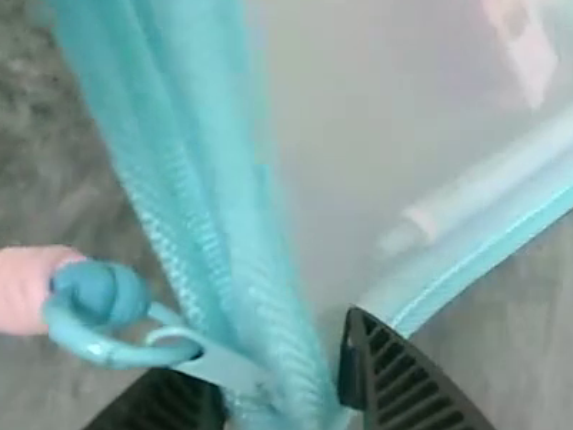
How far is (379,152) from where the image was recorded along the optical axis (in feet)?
0.551

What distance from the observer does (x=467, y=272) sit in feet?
0.602

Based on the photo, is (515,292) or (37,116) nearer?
(37,116)

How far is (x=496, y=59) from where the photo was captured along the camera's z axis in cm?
18.4

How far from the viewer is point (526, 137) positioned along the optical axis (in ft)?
0.617

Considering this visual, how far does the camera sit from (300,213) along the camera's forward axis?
0.526 feet

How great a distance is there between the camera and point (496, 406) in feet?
0.635

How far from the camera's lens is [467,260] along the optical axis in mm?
182

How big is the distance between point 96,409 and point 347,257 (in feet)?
0.236

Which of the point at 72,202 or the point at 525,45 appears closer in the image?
the point at 72,202

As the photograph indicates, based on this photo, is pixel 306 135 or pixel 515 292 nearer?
pixel 306 135

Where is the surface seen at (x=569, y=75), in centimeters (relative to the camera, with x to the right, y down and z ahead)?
(8.8, -4.4, 19.6)

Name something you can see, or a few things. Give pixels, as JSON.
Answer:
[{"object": "pink bead", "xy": [2, 292]}]

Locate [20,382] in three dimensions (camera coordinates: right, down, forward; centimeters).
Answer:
(-6.2, 3.9, 15.6)

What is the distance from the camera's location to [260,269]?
0.362 feet

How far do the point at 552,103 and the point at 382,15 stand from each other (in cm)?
6.3

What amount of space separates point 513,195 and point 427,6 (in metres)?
0.060
